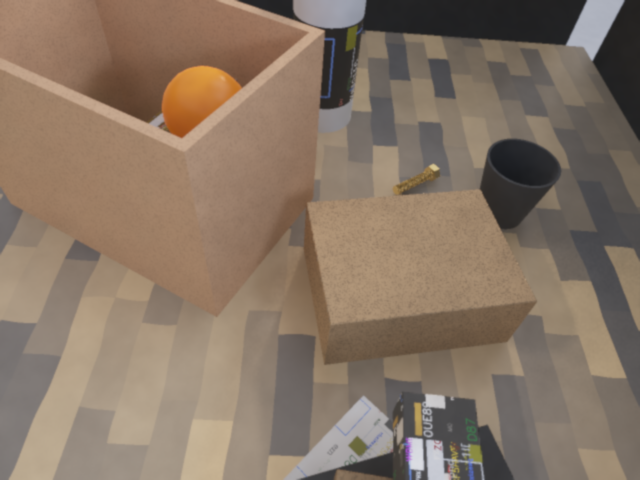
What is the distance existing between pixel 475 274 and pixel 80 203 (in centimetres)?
38.7

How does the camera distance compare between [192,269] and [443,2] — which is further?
[443,2]

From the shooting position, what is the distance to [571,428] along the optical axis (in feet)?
1.49

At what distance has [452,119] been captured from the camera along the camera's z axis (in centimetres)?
74.4

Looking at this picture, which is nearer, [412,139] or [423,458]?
[423,458]

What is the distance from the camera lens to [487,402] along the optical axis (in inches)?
18.35

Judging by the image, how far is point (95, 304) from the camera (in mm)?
508

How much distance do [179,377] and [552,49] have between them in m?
0.85

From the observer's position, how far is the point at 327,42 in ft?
1.97

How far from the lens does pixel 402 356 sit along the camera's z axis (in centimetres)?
49.1

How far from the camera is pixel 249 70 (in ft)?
1.69

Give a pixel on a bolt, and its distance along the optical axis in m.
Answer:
(418, 179), 0.636 m

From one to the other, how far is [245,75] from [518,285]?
347 mm

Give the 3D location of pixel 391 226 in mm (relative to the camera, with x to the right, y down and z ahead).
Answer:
(72, -14, 494)

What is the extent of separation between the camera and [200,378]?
464 millimetres

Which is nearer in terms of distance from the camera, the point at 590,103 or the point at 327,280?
the point at 327,280

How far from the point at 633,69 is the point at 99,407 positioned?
917 mm

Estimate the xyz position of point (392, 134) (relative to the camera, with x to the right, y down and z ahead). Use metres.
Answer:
(0.105, -0.152, 0.713)
